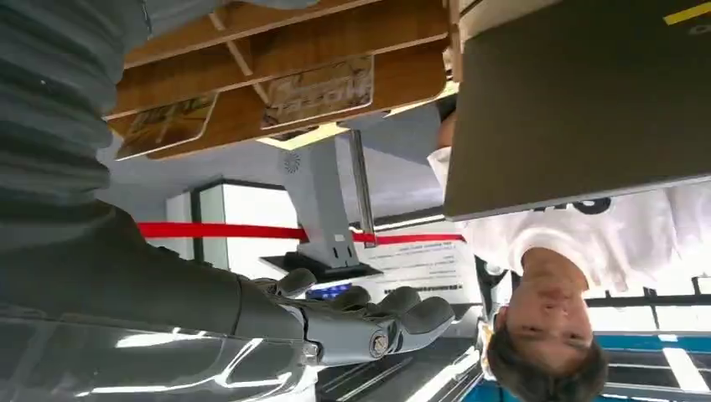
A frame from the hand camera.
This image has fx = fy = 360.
pixel (469, 210) observed depth	22cm
pixel (369, 256) observed depth	794cm
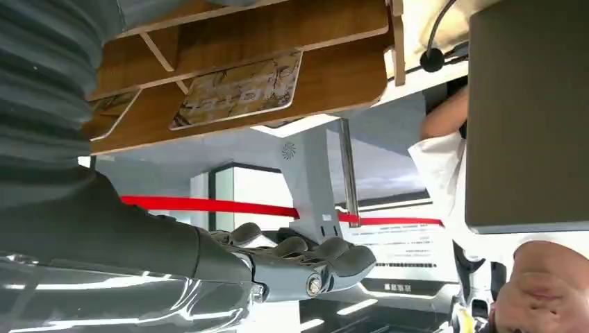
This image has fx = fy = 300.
pixel (471, 205) observed depth	14cm
pixel (283, 307) observed depth	353cm
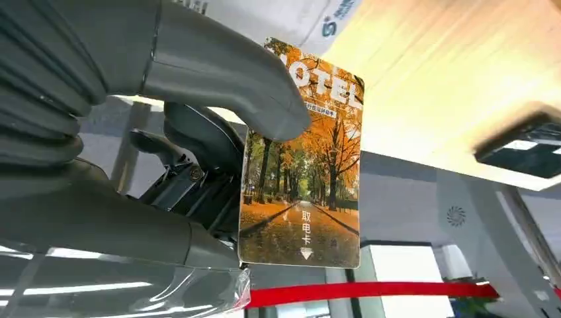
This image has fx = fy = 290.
pixel (340, 273) observed depth	360cm
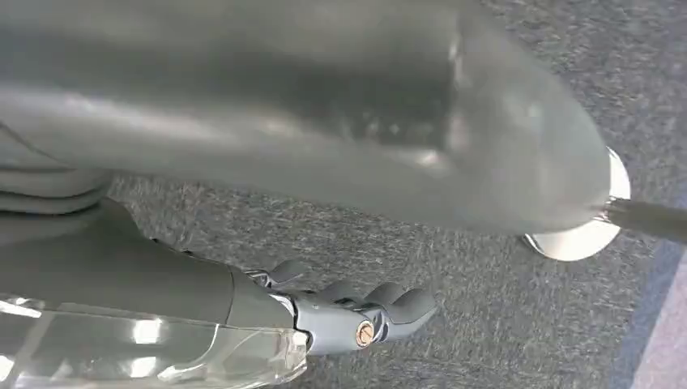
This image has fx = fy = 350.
pixel (642, 187) observed depth	95cm
